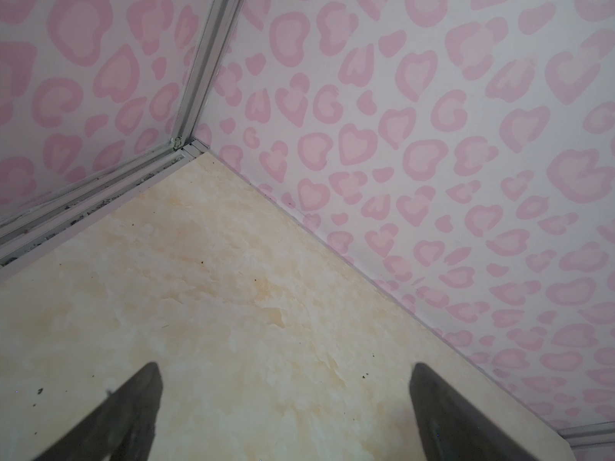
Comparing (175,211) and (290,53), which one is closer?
(175,211)

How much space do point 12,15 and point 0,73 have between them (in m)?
0.048

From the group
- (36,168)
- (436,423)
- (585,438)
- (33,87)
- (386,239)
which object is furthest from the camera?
(585,438)

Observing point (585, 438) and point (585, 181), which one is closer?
point (585, 181)

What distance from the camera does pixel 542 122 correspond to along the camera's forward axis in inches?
16.74

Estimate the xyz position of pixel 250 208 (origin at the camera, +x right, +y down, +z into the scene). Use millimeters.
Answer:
(-115, -40, 496)

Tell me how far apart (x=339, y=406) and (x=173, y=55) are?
553 millimetres

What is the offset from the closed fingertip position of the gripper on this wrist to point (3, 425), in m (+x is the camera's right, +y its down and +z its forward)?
(-0.223, 0.089, 0.082)

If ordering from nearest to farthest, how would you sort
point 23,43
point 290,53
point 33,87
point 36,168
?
point 23,43
point 33,87
point 36,168
point 290,53

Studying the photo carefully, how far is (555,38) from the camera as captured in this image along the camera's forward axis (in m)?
0.377

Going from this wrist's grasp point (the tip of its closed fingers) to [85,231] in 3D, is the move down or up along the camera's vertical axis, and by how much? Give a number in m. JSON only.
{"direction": "up", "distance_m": 0.050}

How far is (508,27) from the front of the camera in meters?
0.379

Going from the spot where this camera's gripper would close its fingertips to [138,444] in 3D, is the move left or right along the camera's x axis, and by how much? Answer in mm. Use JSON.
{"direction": "left", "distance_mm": 44}

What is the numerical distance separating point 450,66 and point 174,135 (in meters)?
0.506

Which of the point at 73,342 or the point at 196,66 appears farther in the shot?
the point at 196,66

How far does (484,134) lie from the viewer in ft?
1.464

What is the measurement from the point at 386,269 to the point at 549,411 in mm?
574

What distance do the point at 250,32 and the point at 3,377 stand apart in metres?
0.517

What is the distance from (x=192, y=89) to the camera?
18.28 inches

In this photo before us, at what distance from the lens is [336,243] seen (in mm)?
611

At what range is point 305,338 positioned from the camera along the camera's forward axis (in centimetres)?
39.9

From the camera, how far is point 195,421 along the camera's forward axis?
0.834ft

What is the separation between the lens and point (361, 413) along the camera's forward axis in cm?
38.5

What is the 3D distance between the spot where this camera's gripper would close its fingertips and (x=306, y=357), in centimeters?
31.3

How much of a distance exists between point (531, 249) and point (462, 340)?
0.269 metres

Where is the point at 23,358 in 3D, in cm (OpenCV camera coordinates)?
(-24.6, 10.4, 20.1)

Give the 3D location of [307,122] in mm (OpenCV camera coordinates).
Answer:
(-3, -191, 488)
